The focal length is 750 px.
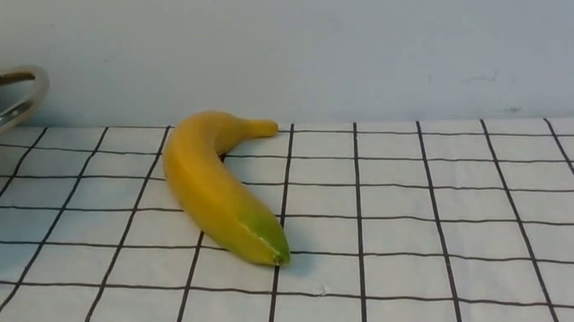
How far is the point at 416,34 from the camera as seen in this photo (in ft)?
1.81

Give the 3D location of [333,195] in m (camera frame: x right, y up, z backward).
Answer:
(0.030, -0.022, -0.482)

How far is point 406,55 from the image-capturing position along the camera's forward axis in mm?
562

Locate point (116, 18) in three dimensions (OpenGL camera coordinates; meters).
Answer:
(-0.123, 0.103, -0.547)

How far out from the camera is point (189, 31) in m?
0.55

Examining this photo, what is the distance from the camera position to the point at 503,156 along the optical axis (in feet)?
1.74

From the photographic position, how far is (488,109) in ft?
1.92

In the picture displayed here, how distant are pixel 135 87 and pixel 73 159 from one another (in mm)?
77

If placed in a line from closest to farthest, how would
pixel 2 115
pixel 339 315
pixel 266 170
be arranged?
pixel 339 315
pixel 2 115
pixel 266 170

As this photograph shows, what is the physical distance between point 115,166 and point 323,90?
6.55 inches

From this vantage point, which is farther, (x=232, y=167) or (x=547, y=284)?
(x=232, y=167)

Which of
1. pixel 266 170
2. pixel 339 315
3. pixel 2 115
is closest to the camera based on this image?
pixel 339 315

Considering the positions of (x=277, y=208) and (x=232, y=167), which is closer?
(x=277, y=208)

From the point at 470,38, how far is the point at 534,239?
17.8cm

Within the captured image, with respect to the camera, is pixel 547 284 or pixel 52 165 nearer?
pixel 547 284

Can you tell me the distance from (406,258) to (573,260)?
0.09 metres

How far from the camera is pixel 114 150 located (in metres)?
0.55

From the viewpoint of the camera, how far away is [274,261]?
39.8cm

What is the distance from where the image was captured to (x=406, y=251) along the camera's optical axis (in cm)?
42.4

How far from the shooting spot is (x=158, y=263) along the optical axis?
41.3 centimetres

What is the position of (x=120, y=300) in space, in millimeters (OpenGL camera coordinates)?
(-86, -72, -383)

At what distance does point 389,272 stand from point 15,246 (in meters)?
0.21

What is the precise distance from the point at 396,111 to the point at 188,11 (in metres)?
0.17
